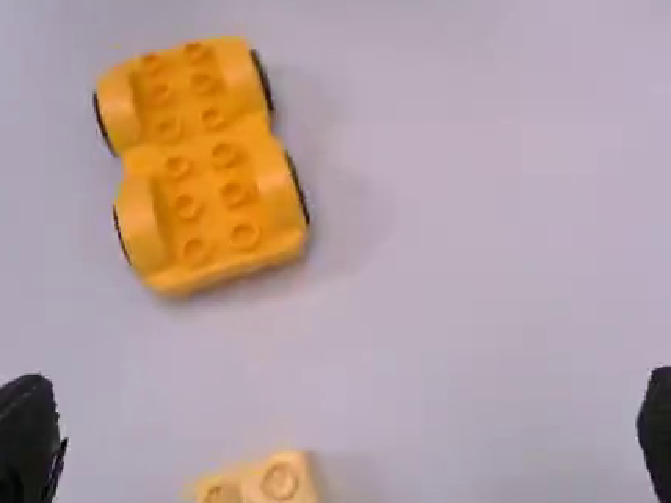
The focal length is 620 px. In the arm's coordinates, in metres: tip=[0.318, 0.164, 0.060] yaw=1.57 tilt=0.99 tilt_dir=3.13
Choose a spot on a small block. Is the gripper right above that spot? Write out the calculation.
Small block: at (262, 502)
Going straight down, the gripper lands at: (352, 474)
Error right in the image ≈ -0.023 m
Error up in the image ≈ -0.009 m
Image right, in the arm's axes = (cos(yaw), sin(yaw)) = (cos(1.57), sin(1.57)) = (0.001, 1.000)
Image up, in the arm's axes = (-sin(yaw), cos(yaw)) = (-1.000, 0.001)
Move = error right × image right + error up × image up = -0.023 × (0.001, 1.000) + (-0.009) × (-1.000, 0.001) = (0.009, -0.023) m
Goal = tip + move = (0.318, 0.164) + (0.009, -0.023) = (0.327, 0.141) m
Distance to move = √(0.009² + (-0.023)²) = 0.025 m
Lined up (within 0.02 m)? 0.025 ≥ 0.02, so no
